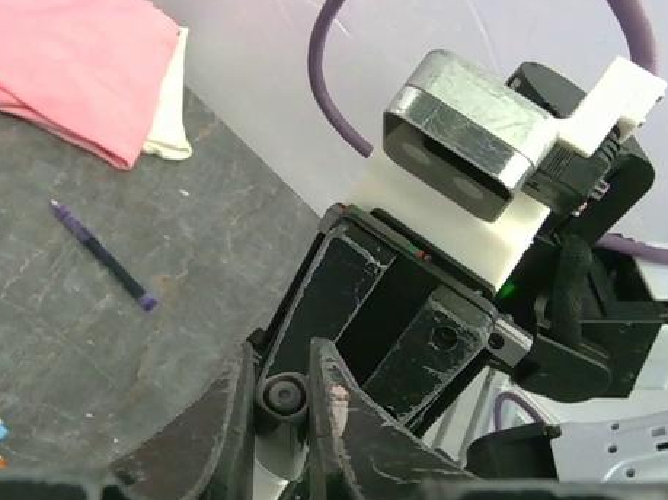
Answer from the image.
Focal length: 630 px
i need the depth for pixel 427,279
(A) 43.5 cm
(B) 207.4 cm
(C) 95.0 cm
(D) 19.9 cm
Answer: (D)
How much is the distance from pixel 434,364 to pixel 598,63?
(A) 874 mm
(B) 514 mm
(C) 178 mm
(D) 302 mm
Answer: (B)
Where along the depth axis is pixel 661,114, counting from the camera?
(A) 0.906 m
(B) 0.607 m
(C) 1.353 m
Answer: (B)
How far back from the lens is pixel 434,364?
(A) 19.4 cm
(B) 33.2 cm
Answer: (A)
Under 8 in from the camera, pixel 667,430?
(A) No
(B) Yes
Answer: (A)
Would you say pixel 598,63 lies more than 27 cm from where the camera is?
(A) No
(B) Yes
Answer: (B)
